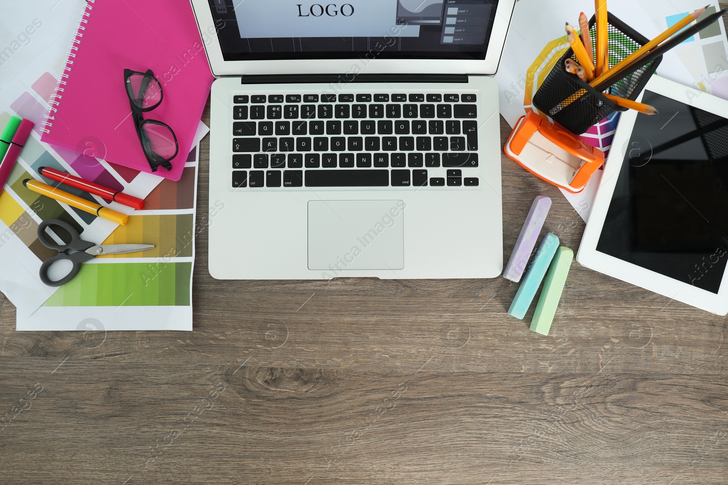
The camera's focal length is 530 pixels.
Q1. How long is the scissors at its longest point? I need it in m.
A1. Around 0.12 m.

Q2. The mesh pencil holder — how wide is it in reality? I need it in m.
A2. Around 0.08 m.

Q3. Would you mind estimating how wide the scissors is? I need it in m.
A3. Around 0.05 m.

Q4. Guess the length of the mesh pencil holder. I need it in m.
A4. Around 0.12 m.

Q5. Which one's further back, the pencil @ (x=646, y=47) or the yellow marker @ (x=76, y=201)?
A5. The yellow marker.

